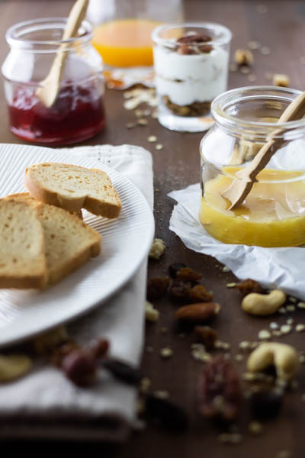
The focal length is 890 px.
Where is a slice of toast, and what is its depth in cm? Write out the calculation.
Pixel: (73, 188)
Opposite edges: (24, 174), (120, 201)
Apparent size = sqrt((120 - 24)**2 + (201 - 174)**2) = 100 px
Real size ~ 5.7 cm
Distance = focal length * real size / apparent size = 890 * 5.7 / 100 = 50.7 cm
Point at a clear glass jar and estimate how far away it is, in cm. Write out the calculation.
Pixel: (189, 72)
Opposite edges: (181, 130), (197, 23)
Apparent size = sqrt((197 - 181)**2 + (130 - 23)**2) = 108 px
Real size ~ 7.9 cm
Distance = focal length * real size / apparent size = 890 * 7.9 / 108 = 65.1 cm
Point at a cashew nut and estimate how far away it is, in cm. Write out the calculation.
Pixel: (274, 358)
Opposite edges: (249, 356), (298, 362)
Apparent size = sqrt((298 - 249)**2 + (362 - 356)**2) = 49 px
Real size ~ 2.3 cm
Distance = focal length * real size / apparent size = 890 * 2.3 / 49 = 41.8 cm
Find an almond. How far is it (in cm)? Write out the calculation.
Pixel: (197, 312)
Opposite edges: (174, 315), (219, 308)
Apparent size = sqrt((219 - 174)**2 + (315 - 308)**2) = 46 px
Real size ~ 2.3 cm
Distance = focal length * real size / apparent size = 890 * 2.3 / 46 = 44.5 cm
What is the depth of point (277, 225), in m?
0.498
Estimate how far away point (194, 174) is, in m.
0.609
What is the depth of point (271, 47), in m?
0.847
